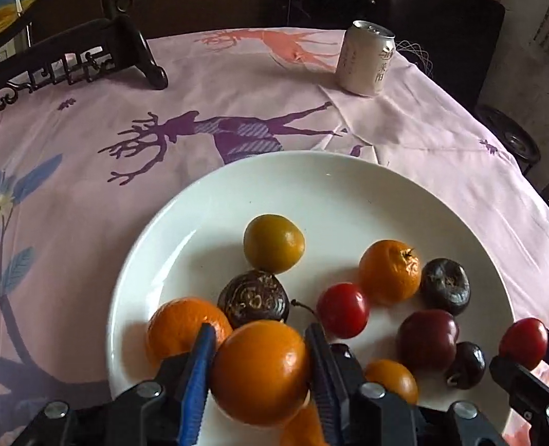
closest between the surface at (274, 35) and the surface at (351, 303) ... The surface at (351, 303).
sensor-to-surface at (231, 349) distance ... 9.6 centimetres.
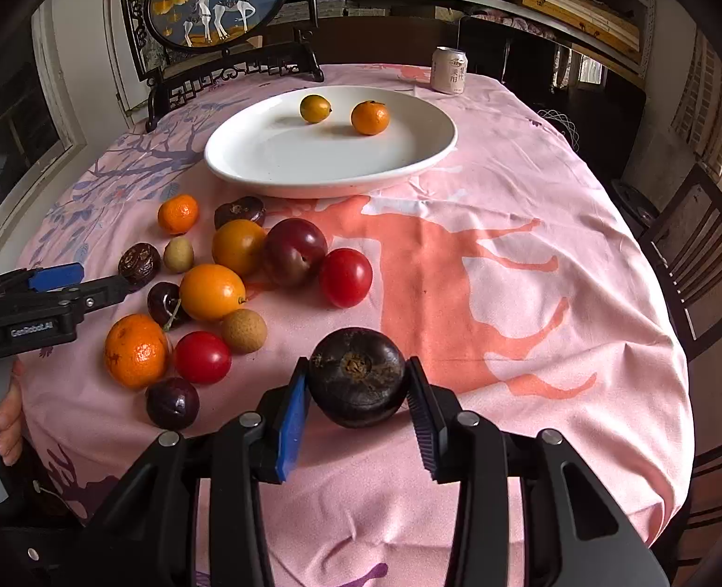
closest between the surface at (429, 153) and the surface at (575, 132) ... The surface at (429, 153).
sensor-to-surface at (242, 425) distance ... 7.1 centimetres.
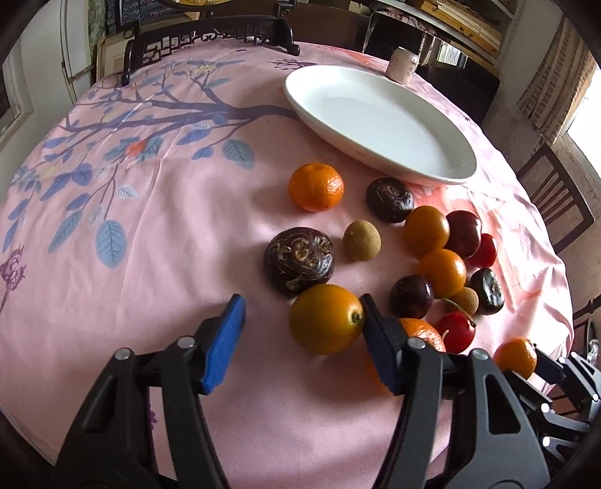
closest between the surface at (224, 287) and the surface at (219, 123) ... The surface at (224, 287).
sensor-to-surface at (149, 171) distance ... 16.0 centimetres.
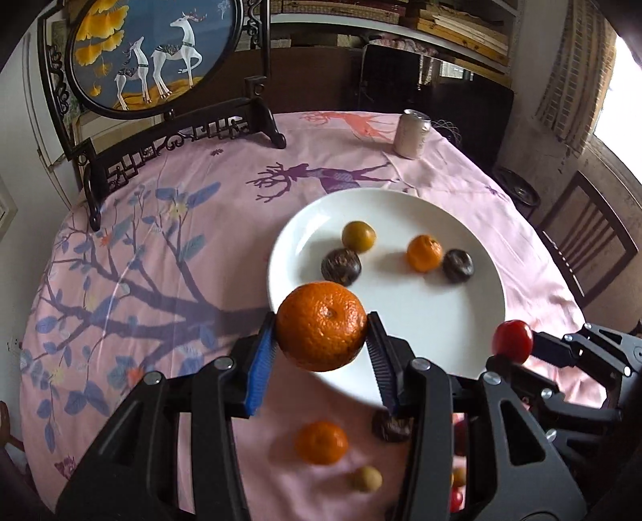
closest between the surface at (298, 148) and the surface at (346, 97) ... The surface at (298, 148).
sensor-to-surface at (295, 88) distance ... 91.1 centimetres.
